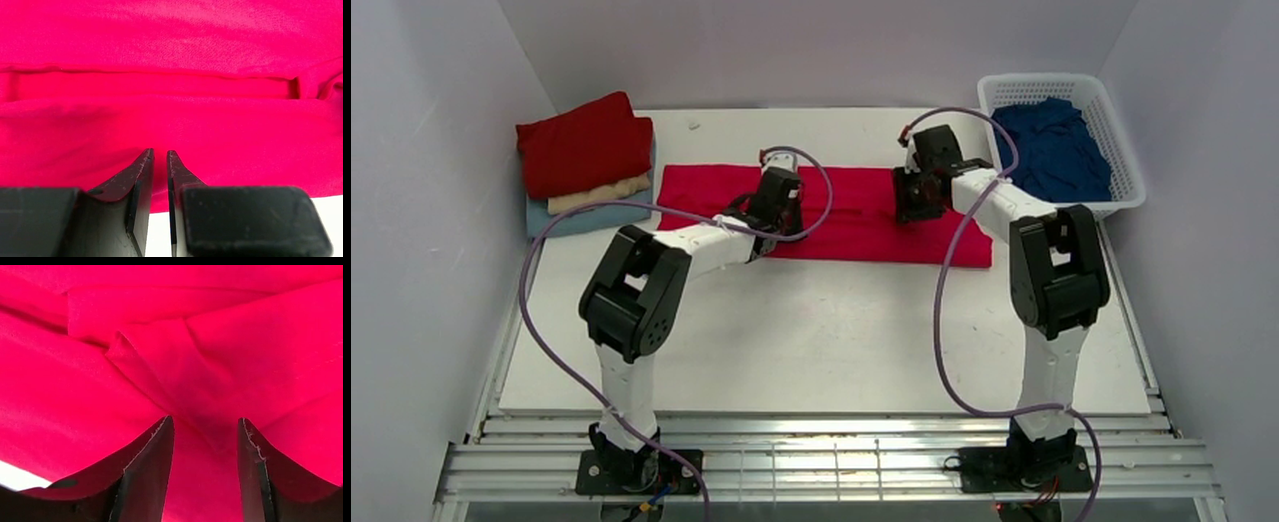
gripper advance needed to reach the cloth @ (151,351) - 25 mm
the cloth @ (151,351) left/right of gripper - left
